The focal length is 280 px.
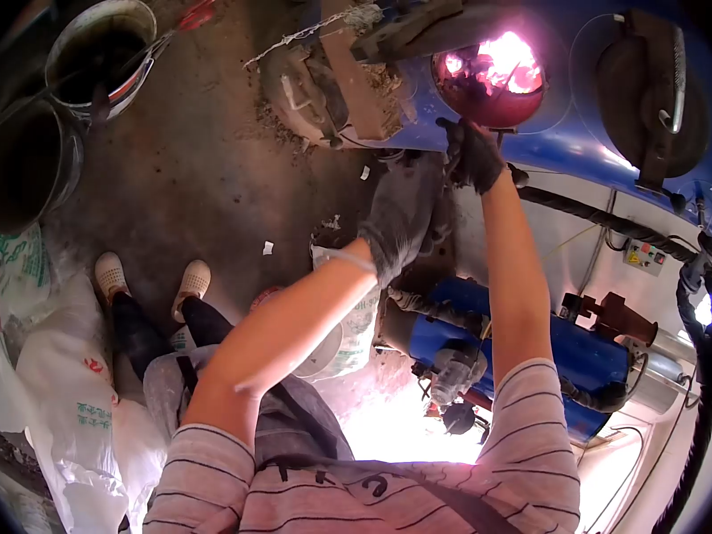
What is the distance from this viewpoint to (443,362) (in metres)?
1.343

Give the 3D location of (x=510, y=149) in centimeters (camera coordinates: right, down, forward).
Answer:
(41.2, -31.4, 60.0)

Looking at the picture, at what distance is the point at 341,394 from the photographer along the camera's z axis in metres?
1.959

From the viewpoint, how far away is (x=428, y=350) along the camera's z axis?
74.09 inches

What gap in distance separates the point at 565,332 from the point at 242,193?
2275mm

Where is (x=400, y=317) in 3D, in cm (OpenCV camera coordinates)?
(31.0, 34.7, 186.2)

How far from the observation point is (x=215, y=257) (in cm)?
97.0

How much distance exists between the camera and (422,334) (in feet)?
5.951

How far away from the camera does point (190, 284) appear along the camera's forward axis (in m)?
0.885

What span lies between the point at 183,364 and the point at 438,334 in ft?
5.031

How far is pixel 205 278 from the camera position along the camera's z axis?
93.2 cm

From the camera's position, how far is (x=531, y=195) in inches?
46.43

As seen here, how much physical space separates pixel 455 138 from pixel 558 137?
373 millimetres

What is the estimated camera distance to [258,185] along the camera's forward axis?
1.023 m

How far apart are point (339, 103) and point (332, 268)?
1.905 feet

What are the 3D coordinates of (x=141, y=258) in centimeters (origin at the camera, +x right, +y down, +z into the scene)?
(-69.5, -2.9, 68.8)

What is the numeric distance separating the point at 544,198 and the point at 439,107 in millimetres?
941
